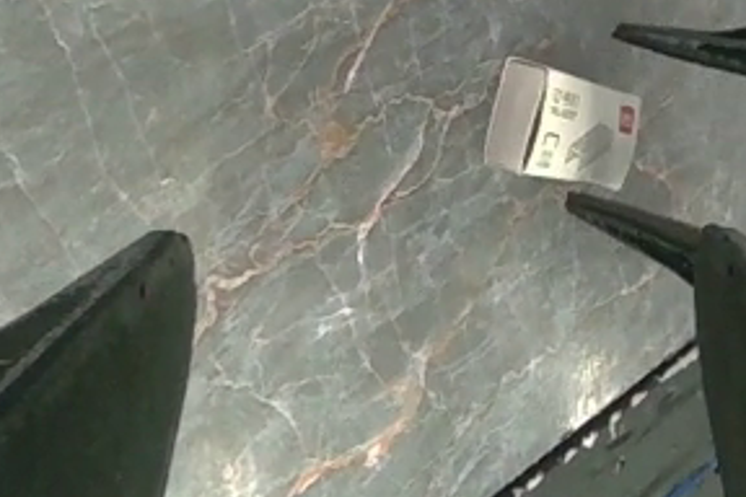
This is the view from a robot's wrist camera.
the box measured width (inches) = 1.1
